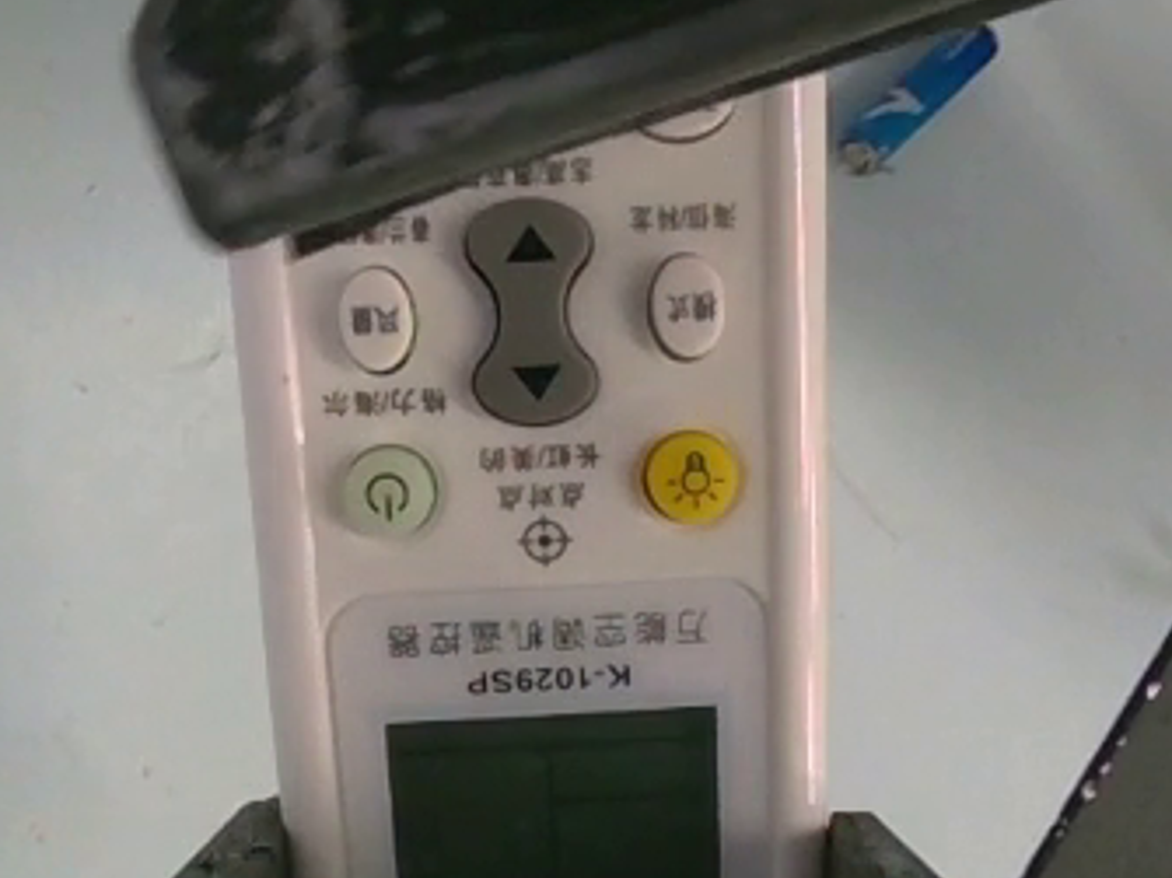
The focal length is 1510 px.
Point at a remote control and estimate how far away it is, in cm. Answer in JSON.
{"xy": [537, 355], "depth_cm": 12.1}
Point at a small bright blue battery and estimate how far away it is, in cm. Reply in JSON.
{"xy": [939, 75], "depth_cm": 31.9}
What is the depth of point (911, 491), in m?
0.347
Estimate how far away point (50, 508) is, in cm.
25.4
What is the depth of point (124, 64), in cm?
24.6
